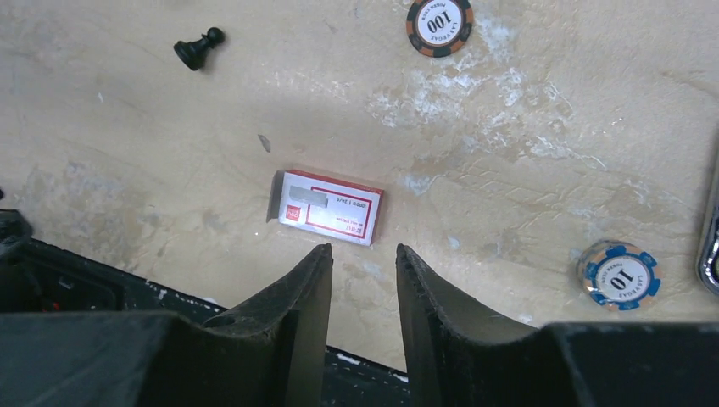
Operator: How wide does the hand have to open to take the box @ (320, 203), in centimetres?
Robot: 3.9 centimetres
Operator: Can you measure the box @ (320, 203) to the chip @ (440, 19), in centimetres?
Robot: 13.7 centimetres
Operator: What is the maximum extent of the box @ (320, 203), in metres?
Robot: 0.076 metres
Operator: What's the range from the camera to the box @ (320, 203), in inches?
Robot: 9.8 inches
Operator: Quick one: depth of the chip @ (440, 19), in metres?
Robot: 0.221 metres
